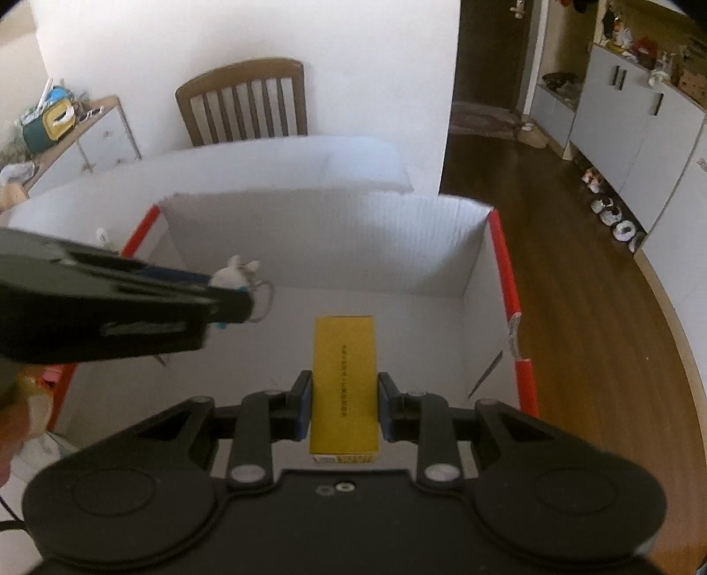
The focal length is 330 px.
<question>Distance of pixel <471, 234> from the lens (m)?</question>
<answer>0.240 meters</answer>
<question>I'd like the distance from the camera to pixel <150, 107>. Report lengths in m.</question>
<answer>0.955 meters</answer>
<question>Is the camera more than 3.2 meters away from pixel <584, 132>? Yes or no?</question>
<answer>no</answer>
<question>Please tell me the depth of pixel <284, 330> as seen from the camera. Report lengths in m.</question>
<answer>0.288 meters</answer>
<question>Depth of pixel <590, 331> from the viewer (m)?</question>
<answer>1.085 meters</answer>
